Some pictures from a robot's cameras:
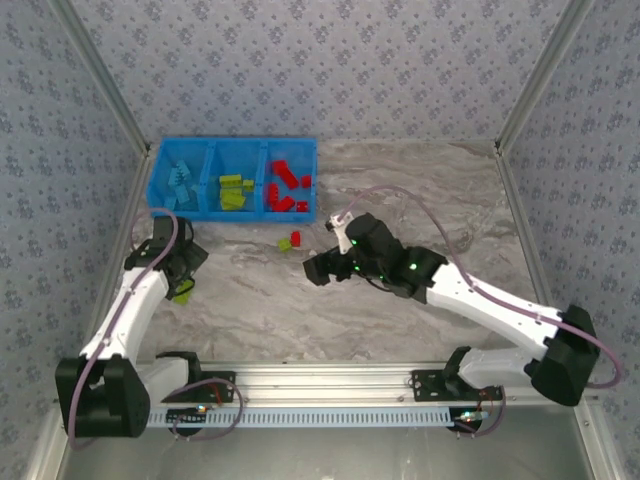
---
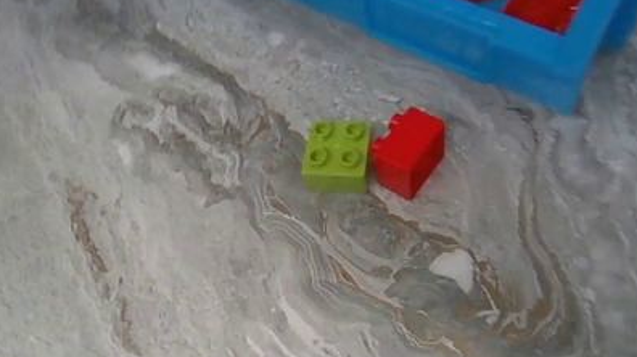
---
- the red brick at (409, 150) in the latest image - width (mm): 42
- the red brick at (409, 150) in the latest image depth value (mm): 293
